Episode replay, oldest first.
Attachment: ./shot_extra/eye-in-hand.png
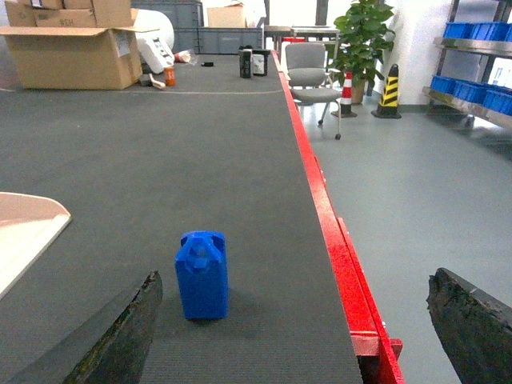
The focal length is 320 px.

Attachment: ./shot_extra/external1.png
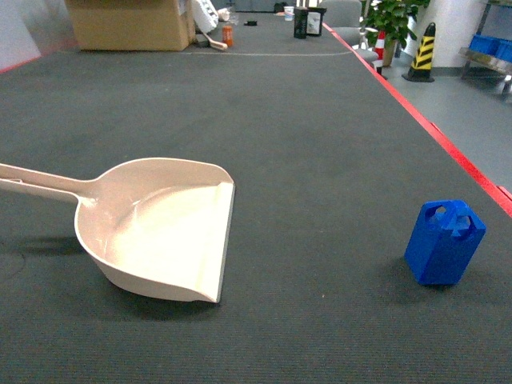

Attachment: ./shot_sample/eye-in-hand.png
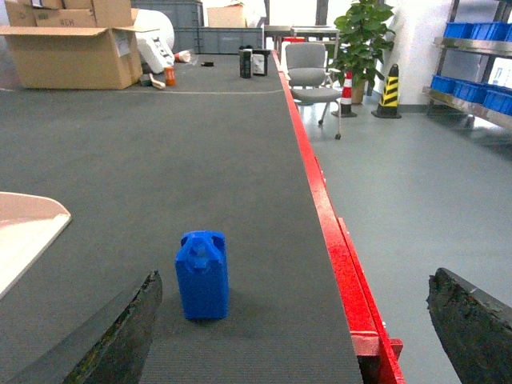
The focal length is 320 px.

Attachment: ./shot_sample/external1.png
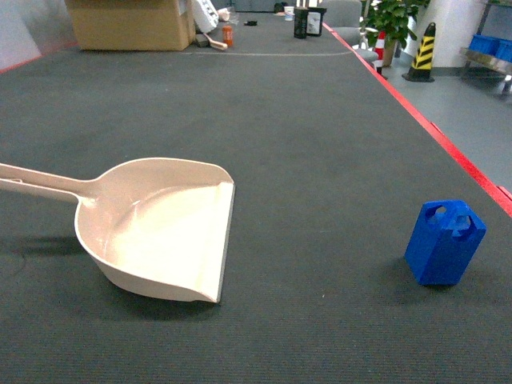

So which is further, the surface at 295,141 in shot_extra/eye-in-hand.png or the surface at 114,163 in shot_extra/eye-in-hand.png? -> Farther: the surface at 295,141 in shot_extra/eye-in-hand.png
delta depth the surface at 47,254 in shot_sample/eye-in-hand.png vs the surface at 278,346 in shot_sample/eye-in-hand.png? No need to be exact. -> Around 125 mm, I think.
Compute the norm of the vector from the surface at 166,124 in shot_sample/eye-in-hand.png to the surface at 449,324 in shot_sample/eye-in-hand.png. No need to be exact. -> It comes to 1006 mm.
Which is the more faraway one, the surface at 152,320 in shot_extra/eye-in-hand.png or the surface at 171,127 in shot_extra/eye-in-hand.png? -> I'd go with the surface at 171,127 in shot_extra/eye-in-hand.png.
